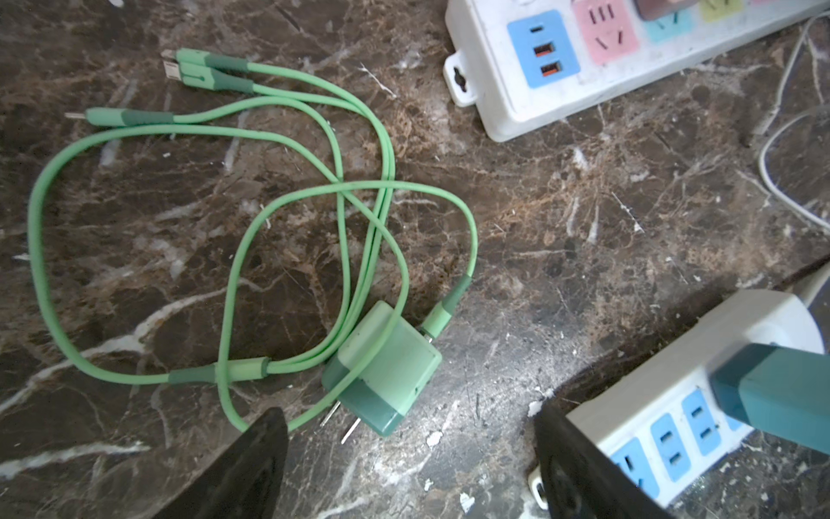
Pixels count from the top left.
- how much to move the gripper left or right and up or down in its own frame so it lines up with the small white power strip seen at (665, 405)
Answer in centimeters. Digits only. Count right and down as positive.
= 14.1, 5.0
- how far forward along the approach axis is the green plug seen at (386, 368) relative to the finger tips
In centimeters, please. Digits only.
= 3.8
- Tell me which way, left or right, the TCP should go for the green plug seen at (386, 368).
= left
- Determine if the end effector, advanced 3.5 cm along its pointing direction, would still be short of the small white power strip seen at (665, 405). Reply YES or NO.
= YES.
